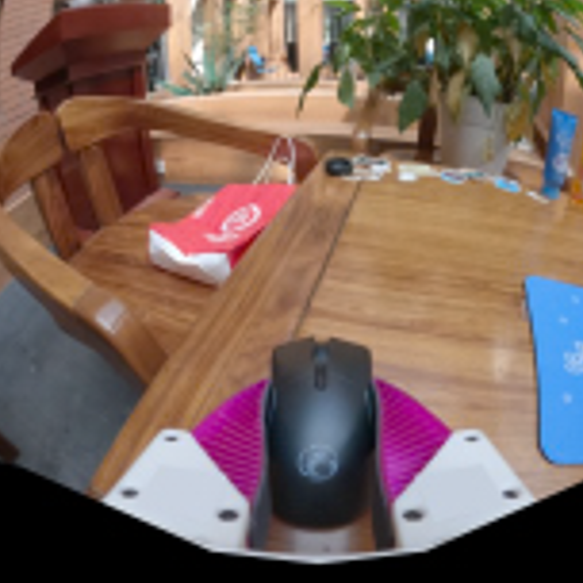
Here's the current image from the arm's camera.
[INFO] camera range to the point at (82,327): 0.32 m
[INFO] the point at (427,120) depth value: 1.08 m
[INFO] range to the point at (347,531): 0.14 m
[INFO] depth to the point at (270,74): 5.34 m
